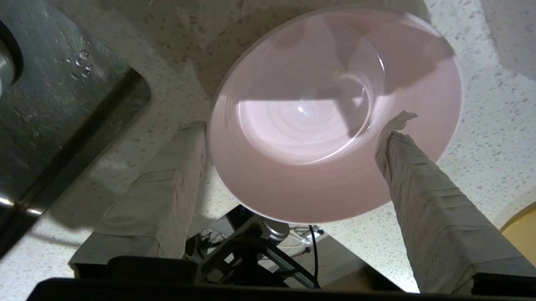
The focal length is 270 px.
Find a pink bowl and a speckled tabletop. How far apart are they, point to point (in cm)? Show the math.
Pink bowl: at (331, 113), depth ≈ 16.9 cm
Speckled tabletop: at (494, 126), depth ≈ 19.2 cm
Gap across the image ≈ 12.3 cm
Depth gap = 19.2 - 16.9 = 2.3 cm
Distance = √(gap across the image² + depth gap²) = √(12.3² + 2.3²) = 12.5 cm
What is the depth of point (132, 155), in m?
0.181
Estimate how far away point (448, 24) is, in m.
0.146
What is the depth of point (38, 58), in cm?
34.2
